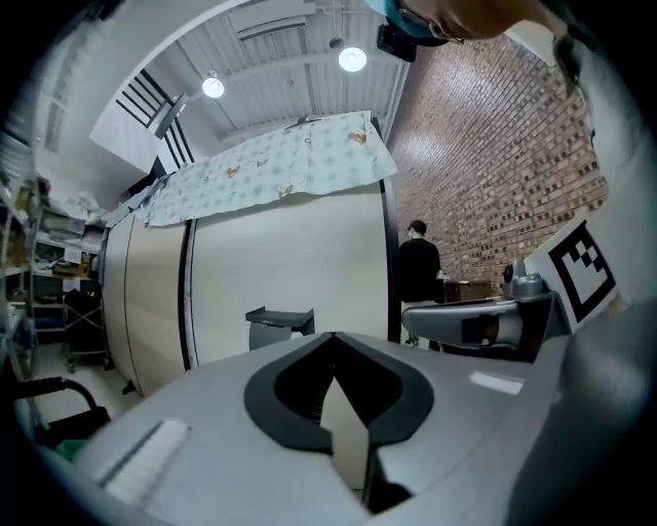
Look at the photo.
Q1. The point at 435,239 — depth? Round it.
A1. 243 cm

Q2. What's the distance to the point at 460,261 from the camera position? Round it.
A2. 182 cm

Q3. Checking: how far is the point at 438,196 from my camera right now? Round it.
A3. 223 cm

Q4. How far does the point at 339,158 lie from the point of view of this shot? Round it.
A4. 48 cm

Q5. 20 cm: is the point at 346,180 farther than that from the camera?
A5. yes

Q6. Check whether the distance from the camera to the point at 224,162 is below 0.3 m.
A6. no

